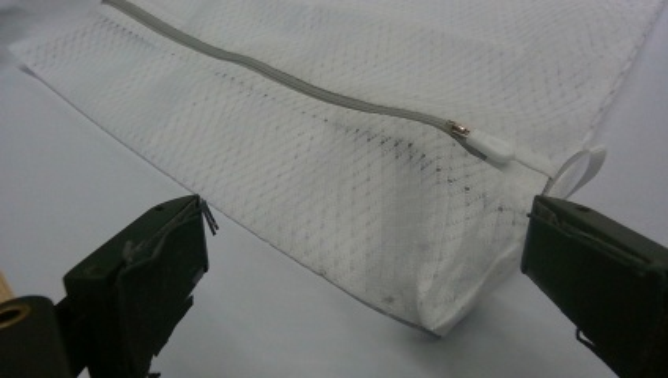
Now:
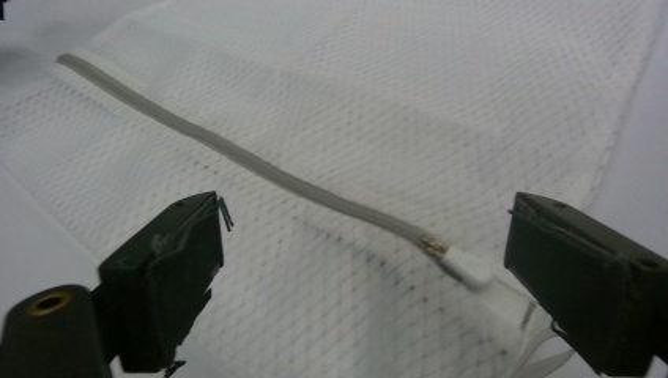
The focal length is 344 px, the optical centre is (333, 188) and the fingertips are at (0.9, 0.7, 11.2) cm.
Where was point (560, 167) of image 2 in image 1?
[581, 75]
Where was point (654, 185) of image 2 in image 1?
out of view
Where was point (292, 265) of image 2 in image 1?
[322, 154]
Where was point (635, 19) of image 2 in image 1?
out of view
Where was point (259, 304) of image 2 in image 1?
[292, 185]
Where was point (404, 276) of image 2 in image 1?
[430, 150]
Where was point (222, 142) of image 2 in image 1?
[257, 63]
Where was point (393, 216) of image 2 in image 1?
[419, 112]
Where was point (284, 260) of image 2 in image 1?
[315, 152]
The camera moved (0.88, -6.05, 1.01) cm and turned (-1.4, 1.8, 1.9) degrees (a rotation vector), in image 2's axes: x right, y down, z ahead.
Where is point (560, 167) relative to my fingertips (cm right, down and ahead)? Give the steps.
In image 1: (581, 75)
Lens distortion: small
With the camera's turn undone = (581, 75) rotated by (1.4, -1.8, -1.9) degrees = (563, 60)
Shift in y = 60 − 167 = -107 px
Pixels from centre = 60 − 188 = -128 px
Depth = (focal length × move down − pixels from centre × move ahead) / shift = (344 × (-6.05) − (-128) × 1.01) / (-107) = (-2081.2 − (-129.28)) / (-107) = -1951.92 / (-107) = 18.2 cm
Right of the camera ≈ 12.2 cm
Down from the camera ≈ -1.1 cm
From the fingertips = (right, down, depth) − fingertips = (12.2, -1.1, 18.2) − (0.9, 0.7, 11.2) = (11.3, -1.8, 7.0) cm
Between the fingers? no
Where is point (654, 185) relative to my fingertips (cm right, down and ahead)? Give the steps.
In image 1: out of view, so can't triangulate
Depth ≈ 17.0 cm
Right of the camera = (x − centre x) × depth / focal length = (654 − 333) × 17.0 / 344 = 15.9 cm
Down from the camera = (y − centre y) × depth / focal length = (185 − 188) × 17.0 / 344 = -0.1 cm
From the fingertips = (right, down, depth) − fingertips = (15.9, -0.1, 17.0) − (0.9, 0.7, 11.2) = (15.0, -0.8, 5.8) cm
Between the fingers? no
